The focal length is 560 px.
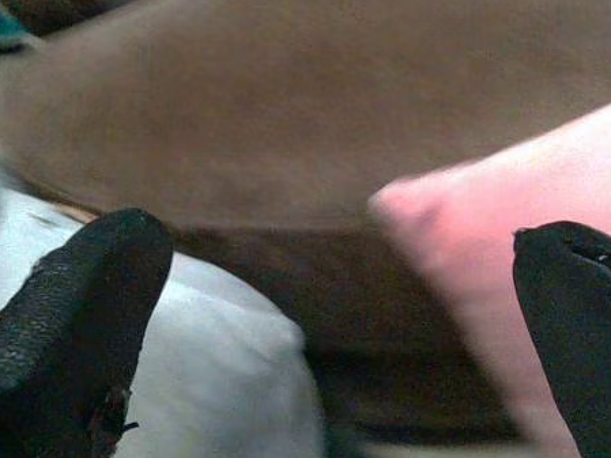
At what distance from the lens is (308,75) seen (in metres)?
0.359

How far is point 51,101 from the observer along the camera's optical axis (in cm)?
44.3

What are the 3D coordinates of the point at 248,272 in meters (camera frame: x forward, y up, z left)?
(0.354, -0.027, 0.036)

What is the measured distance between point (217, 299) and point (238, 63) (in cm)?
19.5

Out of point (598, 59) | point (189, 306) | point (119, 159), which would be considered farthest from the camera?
point (119, 159)

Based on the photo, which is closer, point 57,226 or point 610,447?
point 610,447

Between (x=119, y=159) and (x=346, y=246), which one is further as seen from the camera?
(x=119, y=159)

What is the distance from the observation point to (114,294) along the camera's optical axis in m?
0.077

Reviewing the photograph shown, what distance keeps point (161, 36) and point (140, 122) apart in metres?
0.104

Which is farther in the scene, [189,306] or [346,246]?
[346,246]

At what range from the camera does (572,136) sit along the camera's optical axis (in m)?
0.285

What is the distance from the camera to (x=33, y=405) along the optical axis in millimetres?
60

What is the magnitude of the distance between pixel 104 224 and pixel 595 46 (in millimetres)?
334

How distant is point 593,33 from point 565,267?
312mm

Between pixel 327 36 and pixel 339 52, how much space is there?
2.4 cm

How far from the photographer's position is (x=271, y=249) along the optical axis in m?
0.340

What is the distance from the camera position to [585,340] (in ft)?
0.266

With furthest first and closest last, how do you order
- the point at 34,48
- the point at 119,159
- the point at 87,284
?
the point at 34,48
the point at 119,159
the point at 87,284

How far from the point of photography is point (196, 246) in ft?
1.170

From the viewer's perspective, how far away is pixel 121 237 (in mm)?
83

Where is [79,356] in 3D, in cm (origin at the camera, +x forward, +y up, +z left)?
(6.7, -1.5, 2.7)

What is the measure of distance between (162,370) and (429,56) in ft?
0.798

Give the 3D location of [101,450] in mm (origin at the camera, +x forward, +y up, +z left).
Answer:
(74, -29, 27)
